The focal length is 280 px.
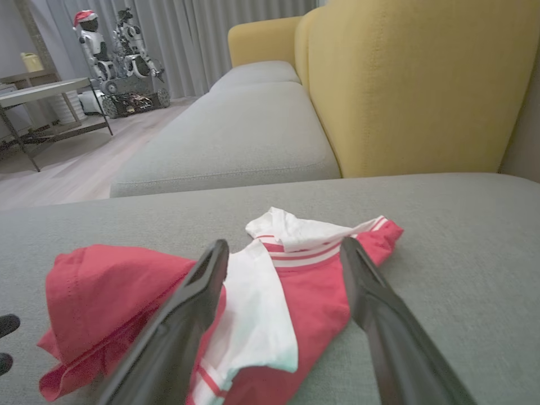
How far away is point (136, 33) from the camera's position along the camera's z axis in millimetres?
3021

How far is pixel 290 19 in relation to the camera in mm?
2530

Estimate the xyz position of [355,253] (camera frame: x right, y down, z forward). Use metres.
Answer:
(0.030, 0.018, 0.094)

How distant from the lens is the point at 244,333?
0.580ft

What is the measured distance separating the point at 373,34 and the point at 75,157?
2192mm

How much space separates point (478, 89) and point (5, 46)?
3.763 m

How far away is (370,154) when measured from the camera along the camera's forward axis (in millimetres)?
551

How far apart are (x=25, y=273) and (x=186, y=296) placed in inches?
14.43

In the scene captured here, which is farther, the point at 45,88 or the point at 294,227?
the point at 45,88

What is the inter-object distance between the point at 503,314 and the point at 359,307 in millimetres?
215

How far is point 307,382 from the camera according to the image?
0.607 ft

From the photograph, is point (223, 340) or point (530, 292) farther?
point (530, 292)

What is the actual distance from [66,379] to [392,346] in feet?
0.671

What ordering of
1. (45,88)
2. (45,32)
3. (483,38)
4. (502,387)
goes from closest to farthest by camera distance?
1. (502,387)
2. (483,38)
3. (45,88)
4. (45,32)

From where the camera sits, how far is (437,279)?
244mm

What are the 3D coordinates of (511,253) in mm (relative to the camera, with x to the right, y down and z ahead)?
(243, 51, 262)

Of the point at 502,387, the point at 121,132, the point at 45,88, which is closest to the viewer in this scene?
the point at 502,387

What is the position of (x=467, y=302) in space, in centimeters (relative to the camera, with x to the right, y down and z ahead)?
(16.8, 8.5, 22.0)

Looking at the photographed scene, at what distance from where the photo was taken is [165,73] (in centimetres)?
355.2

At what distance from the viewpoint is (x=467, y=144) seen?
1.673 feet

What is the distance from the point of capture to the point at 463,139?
504 mm

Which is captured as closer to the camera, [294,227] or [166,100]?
[294,227]

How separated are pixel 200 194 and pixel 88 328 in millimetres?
302
